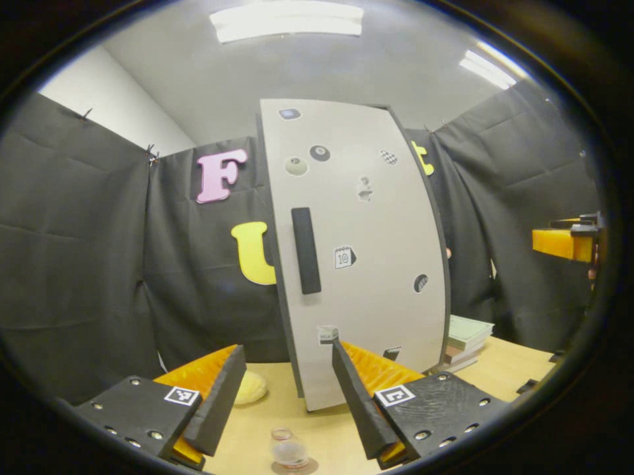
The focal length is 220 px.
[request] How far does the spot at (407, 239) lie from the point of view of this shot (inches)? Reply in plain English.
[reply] The camera is 18.0 inches from the spot at (407, 239).
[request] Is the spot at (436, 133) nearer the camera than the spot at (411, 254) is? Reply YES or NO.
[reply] NO
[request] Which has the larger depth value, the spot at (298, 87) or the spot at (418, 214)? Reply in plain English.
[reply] Looks like the spot at (298, 87).
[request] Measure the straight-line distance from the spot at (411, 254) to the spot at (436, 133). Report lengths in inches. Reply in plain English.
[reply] 58.6 inches
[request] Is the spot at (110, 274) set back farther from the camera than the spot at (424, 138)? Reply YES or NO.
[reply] NO
